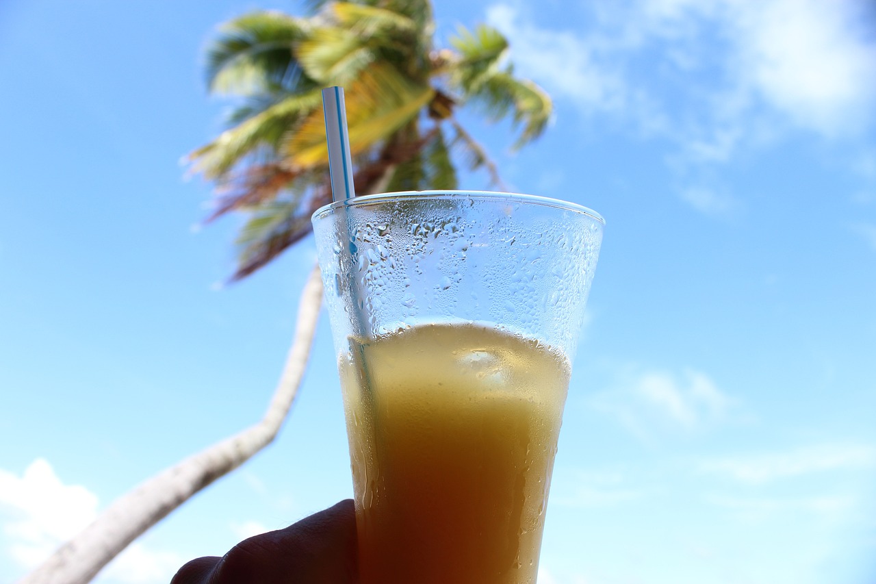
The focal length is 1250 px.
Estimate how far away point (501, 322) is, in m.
0.367
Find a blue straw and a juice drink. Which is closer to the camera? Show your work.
Blue straw: at (338, 144), depth ≈ 40.1 cm
Juice drink: at (452, 452), depth ≈ 36.4 cm
Comparison: 36.4 < 40.1
Answer: juice drink
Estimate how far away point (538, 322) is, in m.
0.372
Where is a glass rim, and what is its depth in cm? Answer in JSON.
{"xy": [458, 194], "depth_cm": 36.0}
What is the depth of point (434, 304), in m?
0.363
